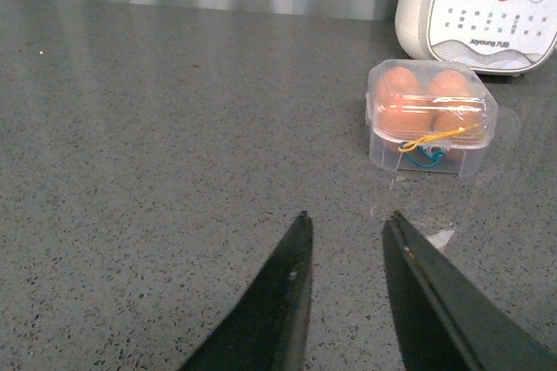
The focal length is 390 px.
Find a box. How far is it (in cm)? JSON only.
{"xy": [431, 118], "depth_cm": 31.1}
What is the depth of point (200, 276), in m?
0.229
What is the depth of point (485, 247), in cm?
26.0
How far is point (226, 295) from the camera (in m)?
0.219
